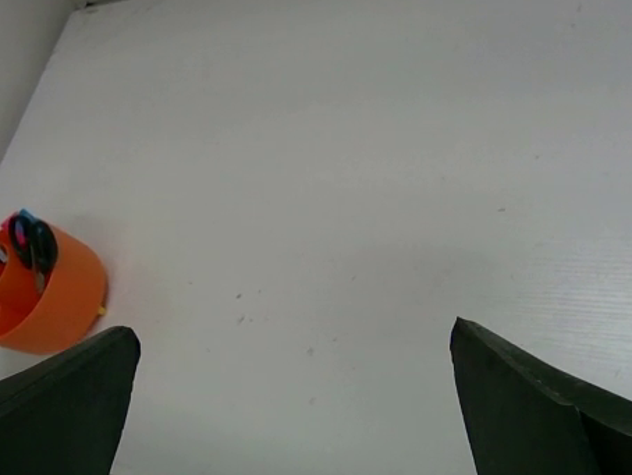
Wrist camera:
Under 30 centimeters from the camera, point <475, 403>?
Yes
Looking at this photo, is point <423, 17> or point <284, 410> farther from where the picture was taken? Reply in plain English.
When point <423, 17> and point <284, 410> are compared by camera distance, the farther is point <423, 17>.
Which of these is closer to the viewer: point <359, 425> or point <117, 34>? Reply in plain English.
Checking point <359, 425> against point <117, 34>, the one with less depth is point <359, 425>.
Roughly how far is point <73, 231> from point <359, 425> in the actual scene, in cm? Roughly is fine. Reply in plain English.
A straight line from point <73, 231> to point <359, 425> would be 48 centimeters long.
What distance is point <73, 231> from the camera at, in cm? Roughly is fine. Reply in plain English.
Along the camera's viewing axis, point <73, 231> is 74 centimeters out.
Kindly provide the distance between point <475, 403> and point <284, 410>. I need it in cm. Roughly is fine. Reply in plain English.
Point <475, 403> and point <284, 410> sit about 40 centimeters from each other.
